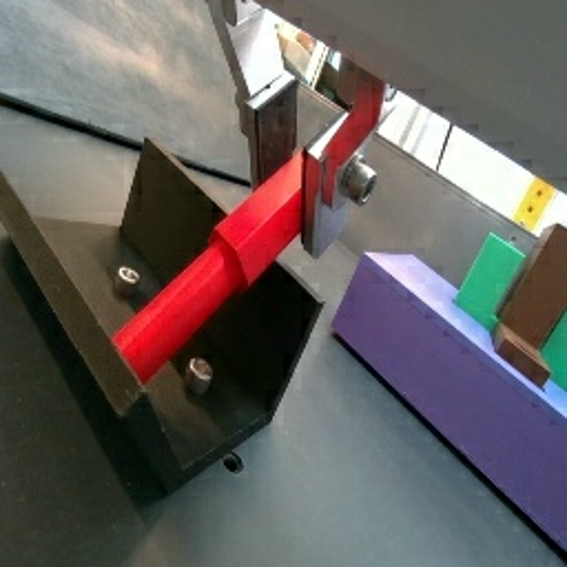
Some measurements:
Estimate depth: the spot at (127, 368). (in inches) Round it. 3
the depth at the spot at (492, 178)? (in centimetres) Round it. 62
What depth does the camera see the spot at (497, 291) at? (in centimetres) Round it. 29
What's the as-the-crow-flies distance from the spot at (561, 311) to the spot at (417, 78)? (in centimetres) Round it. 27
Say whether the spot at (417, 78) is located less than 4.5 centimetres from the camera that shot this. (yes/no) No.
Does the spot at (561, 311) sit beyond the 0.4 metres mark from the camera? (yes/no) No.
